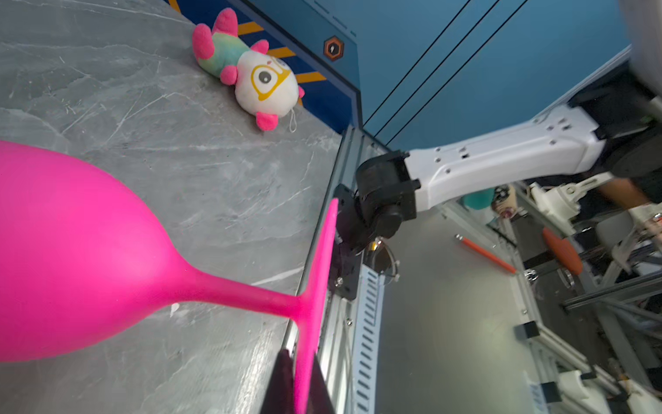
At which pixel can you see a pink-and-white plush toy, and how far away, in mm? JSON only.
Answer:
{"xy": [252, 72], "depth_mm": 462}

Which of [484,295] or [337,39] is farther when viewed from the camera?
[484,295]

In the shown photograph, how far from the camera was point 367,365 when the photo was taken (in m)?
0.392

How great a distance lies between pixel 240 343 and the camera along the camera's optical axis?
306 millimetres

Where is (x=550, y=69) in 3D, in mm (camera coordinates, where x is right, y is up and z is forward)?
(393, 235, 575)

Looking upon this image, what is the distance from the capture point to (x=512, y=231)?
95.8 centimetres

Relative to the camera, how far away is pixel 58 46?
0.347 meters

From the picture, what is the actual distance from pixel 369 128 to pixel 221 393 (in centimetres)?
58.4

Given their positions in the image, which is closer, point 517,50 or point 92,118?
point 92,118

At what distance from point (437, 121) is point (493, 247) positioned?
356mm

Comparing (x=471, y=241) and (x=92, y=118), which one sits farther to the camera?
(x=471, y=241)

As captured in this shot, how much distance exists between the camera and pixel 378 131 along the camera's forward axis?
0.707 m

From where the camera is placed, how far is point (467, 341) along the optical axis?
54.2cm

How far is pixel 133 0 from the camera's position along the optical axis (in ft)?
1.577

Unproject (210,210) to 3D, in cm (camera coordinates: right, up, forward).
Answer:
(-15.7, -0.5, 36.3)

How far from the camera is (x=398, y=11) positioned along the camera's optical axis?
553 mm

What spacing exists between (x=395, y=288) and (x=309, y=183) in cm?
21.7

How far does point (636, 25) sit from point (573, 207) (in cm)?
116.6
